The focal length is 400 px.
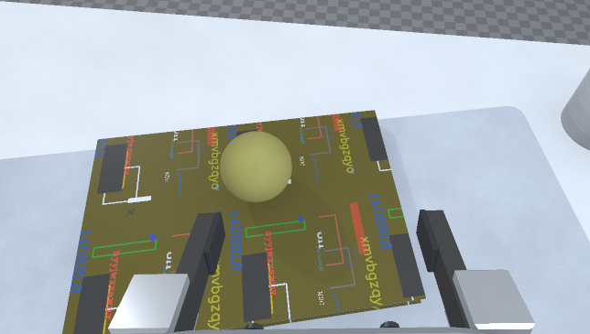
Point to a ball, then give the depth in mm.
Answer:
(256, 167), 206 mm

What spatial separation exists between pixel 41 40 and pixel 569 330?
41.3 cm

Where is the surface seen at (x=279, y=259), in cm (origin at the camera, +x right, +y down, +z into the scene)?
(-0.8, 5.0, 22.0)

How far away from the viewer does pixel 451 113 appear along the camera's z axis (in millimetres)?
278

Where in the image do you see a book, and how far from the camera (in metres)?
[267,245], 0.224 metres

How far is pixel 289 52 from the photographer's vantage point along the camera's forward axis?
1.027ft

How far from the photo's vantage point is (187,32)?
1.075 ft

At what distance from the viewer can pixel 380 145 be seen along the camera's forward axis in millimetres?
253

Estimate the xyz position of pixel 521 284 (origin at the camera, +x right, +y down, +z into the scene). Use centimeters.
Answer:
(12.7, 6.6, 21.9)

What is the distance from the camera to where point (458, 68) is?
29.9cm

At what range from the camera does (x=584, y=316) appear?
0.687 feet

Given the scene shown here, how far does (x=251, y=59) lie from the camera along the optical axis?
31.0 cm

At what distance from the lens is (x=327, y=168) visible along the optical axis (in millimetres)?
246
